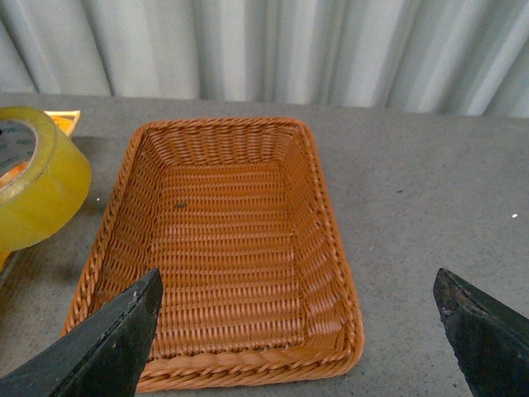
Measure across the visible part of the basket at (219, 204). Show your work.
Physical size ≈ 24.2 cm
Opposite edges: (87, 260), (341, 245)
Apparent size = √((341 - 87)² + (260 - 245)²) = 254 px
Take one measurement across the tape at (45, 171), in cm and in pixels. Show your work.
Physical size ≈ 10.1 cm
Opposite edges: (45, 114), (45, 238)
Apparent size = 238 - 114 = 124 px
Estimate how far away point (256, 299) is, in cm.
34.2
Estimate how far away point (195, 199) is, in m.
0.433
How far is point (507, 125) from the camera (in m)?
0.626
